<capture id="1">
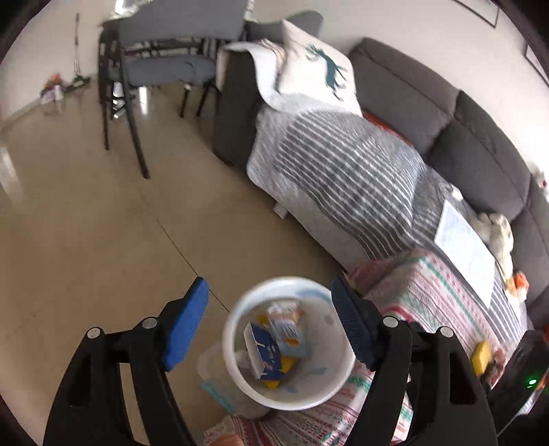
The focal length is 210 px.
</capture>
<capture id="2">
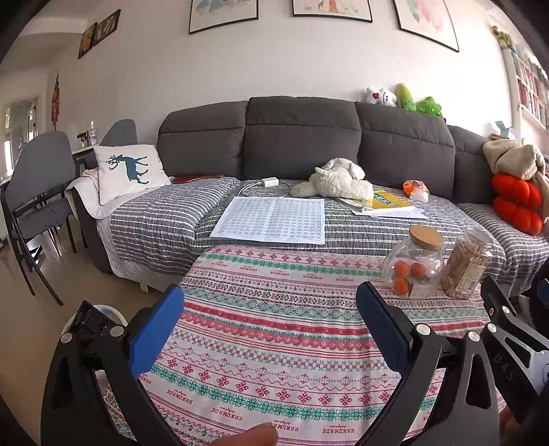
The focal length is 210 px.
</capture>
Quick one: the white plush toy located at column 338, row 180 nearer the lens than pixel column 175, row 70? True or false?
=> True.
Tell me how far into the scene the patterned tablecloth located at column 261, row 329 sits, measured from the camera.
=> 0.315 m.
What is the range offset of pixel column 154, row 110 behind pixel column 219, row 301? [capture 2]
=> 0.811 m.
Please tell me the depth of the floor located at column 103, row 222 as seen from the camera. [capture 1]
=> 0.564 m.
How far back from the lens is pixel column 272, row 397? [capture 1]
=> 0.212 m.
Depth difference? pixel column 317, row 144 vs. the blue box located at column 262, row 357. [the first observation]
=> 0.228 m.
